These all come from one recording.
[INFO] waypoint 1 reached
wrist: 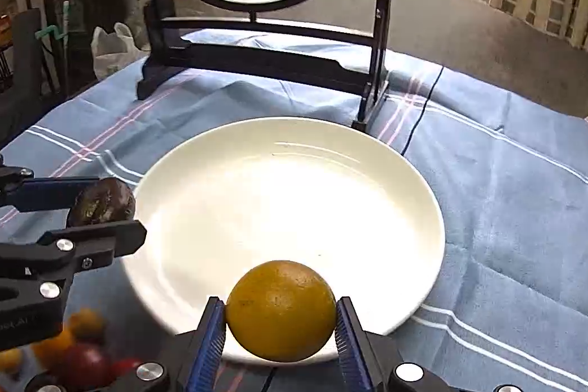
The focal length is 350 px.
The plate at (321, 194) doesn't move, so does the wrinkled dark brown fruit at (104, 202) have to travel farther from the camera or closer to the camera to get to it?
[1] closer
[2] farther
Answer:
2
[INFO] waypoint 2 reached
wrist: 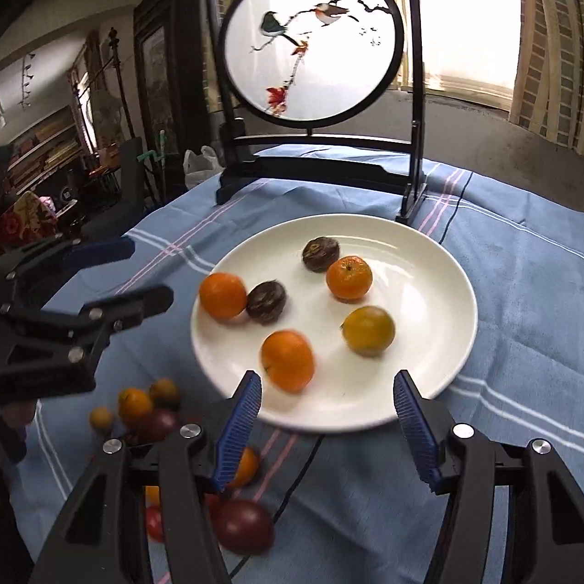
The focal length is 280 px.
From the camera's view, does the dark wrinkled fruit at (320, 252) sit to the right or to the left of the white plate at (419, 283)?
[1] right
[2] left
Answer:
2
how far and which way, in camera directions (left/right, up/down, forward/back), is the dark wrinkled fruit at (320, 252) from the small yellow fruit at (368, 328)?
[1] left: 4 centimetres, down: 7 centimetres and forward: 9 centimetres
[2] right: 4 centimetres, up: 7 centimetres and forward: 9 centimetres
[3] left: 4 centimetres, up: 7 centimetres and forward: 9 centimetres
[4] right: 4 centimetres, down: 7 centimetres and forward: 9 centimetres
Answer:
3
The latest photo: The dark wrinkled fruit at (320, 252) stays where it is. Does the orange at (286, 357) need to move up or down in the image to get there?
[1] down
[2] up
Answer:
2
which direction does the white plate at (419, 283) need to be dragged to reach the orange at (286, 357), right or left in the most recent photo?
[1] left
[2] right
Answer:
1
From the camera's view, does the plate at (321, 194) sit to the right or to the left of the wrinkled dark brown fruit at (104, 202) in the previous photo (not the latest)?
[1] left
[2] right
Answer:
2
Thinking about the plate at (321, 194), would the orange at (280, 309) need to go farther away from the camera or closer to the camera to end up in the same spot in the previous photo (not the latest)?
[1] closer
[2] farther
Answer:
2
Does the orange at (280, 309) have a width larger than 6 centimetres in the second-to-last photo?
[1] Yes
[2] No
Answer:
2
